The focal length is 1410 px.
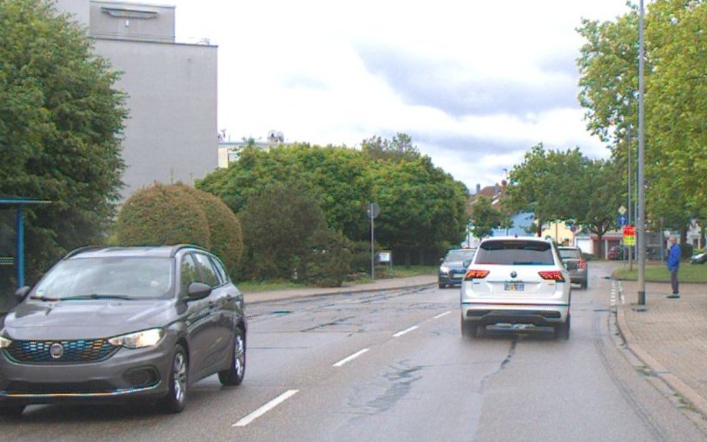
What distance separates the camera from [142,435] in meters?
11.6

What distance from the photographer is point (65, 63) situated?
34084 millimetres

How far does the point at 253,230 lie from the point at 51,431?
3833cm

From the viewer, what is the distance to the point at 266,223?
51.0 m

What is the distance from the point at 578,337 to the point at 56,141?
48.5ft

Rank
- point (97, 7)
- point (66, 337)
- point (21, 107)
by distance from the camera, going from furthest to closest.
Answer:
1. point (97, 7)
2. point (21, 107)
3. point (66, 337)

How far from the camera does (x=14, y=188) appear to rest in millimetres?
32416

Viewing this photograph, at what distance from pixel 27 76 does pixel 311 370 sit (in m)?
17.8

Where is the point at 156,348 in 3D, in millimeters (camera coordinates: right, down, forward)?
(-1806, 1117, 13063)

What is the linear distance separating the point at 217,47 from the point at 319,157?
9805mm

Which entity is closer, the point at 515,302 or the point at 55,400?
the point at 55,400

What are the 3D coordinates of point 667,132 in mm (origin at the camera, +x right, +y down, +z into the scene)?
(13963, -3768, 62332)

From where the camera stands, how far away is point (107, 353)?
12983 mm

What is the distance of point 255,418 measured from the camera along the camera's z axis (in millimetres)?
12414

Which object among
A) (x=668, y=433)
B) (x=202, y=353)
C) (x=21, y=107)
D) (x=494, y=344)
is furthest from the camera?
(x=21, y=107)

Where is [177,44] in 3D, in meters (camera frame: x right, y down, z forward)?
(-9.05, -8.69, 73.30)

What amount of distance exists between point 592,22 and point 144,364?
60.8m

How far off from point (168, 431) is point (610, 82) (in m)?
63.1

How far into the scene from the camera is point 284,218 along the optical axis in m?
50.7

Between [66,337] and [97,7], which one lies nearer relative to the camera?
[66,337]

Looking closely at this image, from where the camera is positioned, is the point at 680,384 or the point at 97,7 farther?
the point at 97,7

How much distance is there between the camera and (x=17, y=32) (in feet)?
109

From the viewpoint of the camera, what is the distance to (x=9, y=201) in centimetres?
2789
